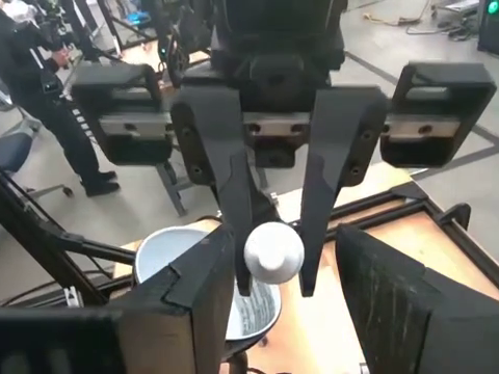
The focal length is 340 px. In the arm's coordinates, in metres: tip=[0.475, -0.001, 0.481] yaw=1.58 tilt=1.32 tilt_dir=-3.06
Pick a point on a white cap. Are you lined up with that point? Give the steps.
White cap: pixel (272, 252)
Going straight down, the gripper lands at: (289, 245)
Error right in the picture ≈ -0.006 m
Error up in the picture ≈ -0.003 m
Picture right, in the arm's axes = (cos(yaw), sin(yaw)) = (cos(1.58), sin(1.58)) = (-0.009, 1.000)
Picture up, in the arm's axes = (-sin(yaw), cos(yaw)) = (-1.000, -0.009)
Move = error right · picture right + error up · picture up = -0.006 · (-0.009, 1.000) + (-0.003) · (-1.000, -0.009) = (0.003, -0.006) m
Target = tip + move = (0.475, -0.001) + (0.003, -0.006) = (0.478, -0.007) m
Length of the move = √(0.003² + (-0.006)²) = 0.007 m
Lined up (within 0.02 m)? 0.007 < 0.02, so yes
